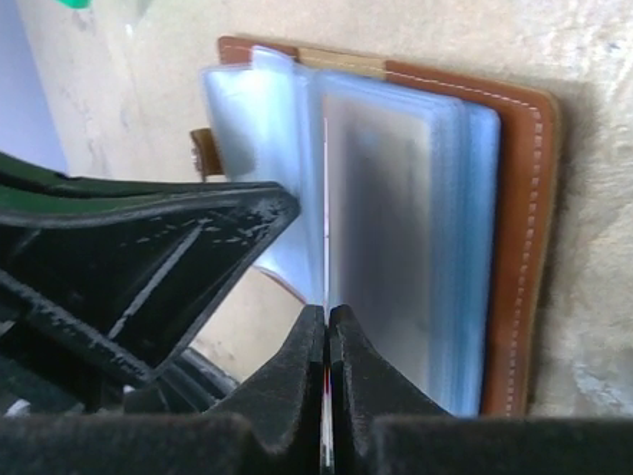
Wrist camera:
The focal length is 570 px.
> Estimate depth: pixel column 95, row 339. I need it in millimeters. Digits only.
184
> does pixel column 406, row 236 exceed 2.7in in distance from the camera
yes
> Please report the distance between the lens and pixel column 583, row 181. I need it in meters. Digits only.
0.115
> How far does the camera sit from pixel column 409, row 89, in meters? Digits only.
0.142
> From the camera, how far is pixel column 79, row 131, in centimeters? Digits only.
57.1
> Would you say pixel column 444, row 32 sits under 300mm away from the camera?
yes
